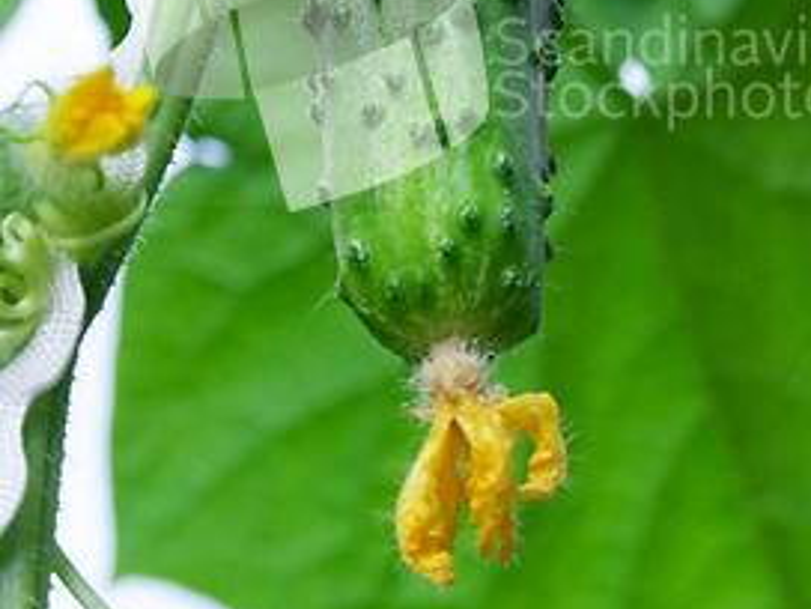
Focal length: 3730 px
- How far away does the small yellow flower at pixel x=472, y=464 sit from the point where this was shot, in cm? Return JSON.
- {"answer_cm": 42.5}
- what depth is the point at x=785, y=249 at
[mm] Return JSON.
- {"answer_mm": 698}
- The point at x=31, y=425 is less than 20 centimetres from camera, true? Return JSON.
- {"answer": false}
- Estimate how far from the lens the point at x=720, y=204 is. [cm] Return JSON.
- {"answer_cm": 68.7}
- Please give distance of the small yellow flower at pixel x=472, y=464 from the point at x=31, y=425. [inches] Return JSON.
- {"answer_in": 2.0}
